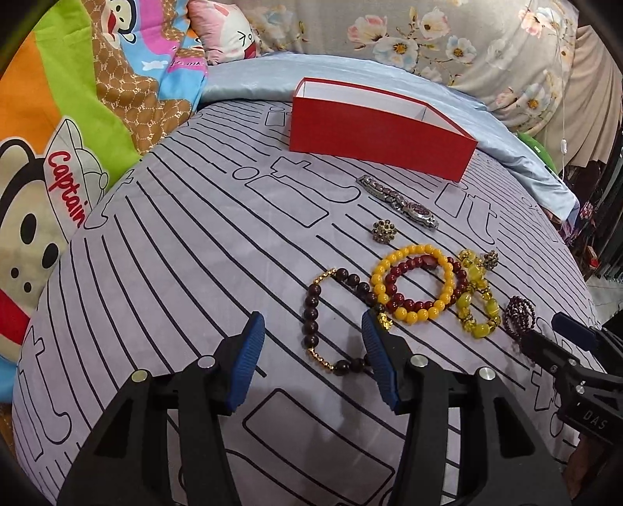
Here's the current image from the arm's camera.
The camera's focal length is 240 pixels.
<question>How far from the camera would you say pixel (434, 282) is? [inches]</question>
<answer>6.3 inches</answer>
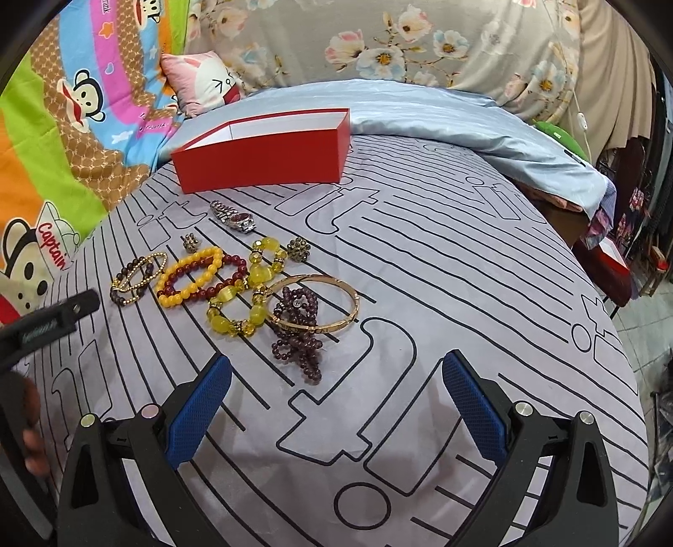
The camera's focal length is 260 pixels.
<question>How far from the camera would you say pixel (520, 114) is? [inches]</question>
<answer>31.6 inches</answer>
